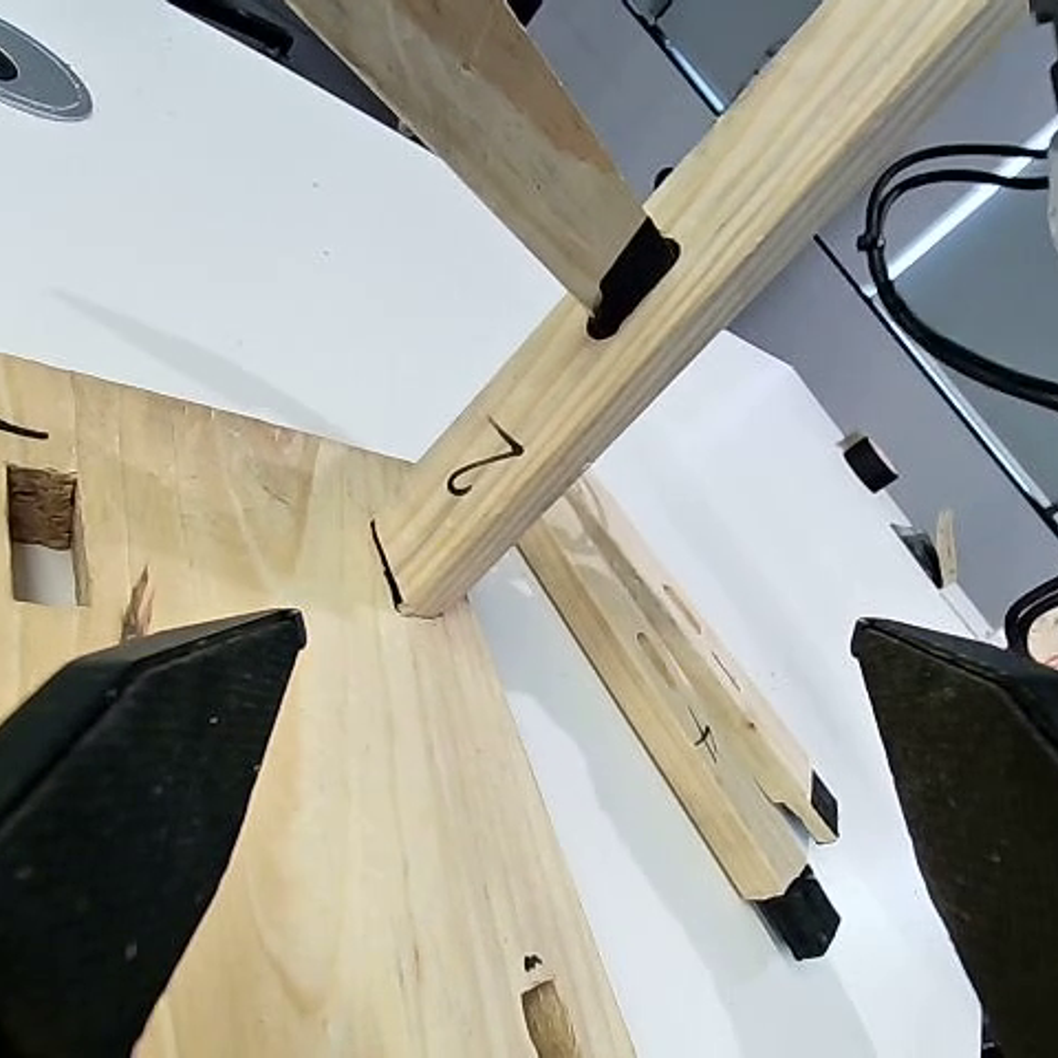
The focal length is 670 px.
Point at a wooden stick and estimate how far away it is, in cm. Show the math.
Position in the image: (455, 67)
Edge pixels: (440, 156), (541, 57)
Size in the image = √((541 - 440)² + (156 - 57)²) = 141 px
Physical size ≈ 2.6 cm
Depth = focal length × physical size / size in the image = 670 × 2.6 / 141 = 12.4 cm
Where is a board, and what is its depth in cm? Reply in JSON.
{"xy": [397, 909], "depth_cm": 14.5}
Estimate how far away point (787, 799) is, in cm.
30.8
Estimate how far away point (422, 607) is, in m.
0.199
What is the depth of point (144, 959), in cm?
6.8
